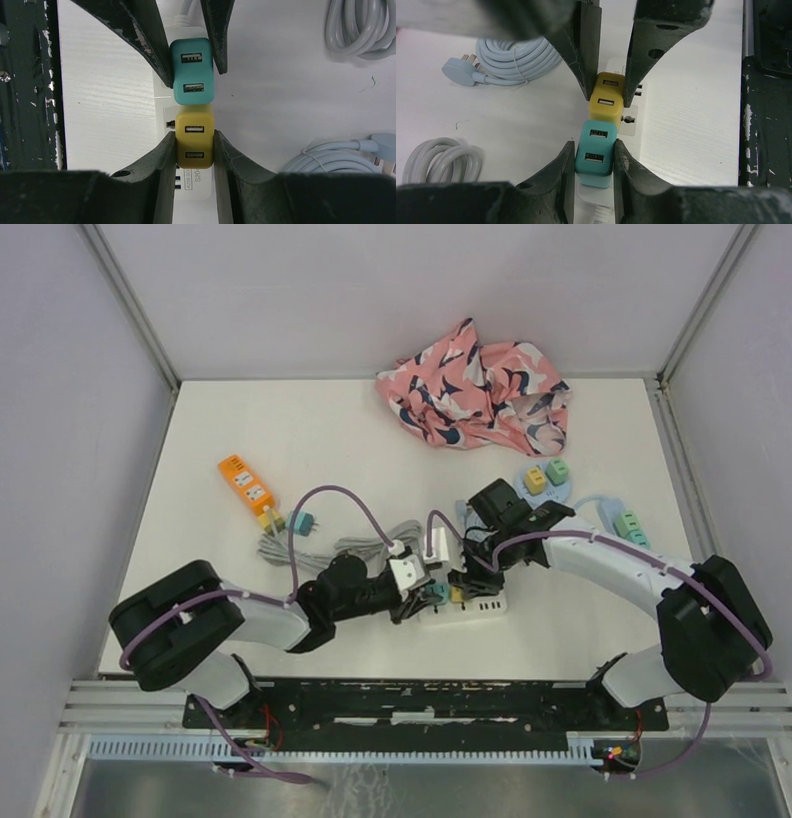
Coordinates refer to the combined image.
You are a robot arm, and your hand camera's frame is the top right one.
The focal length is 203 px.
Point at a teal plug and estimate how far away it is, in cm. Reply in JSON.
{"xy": [596, 154], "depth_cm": 13.4}
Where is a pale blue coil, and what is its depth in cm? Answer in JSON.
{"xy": [517, 56], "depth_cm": 22.5}
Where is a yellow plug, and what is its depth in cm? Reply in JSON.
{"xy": [607, 100], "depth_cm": 15.3}
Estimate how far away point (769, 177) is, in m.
0.198
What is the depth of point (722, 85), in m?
0.248
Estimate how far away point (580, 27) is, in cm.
10.2
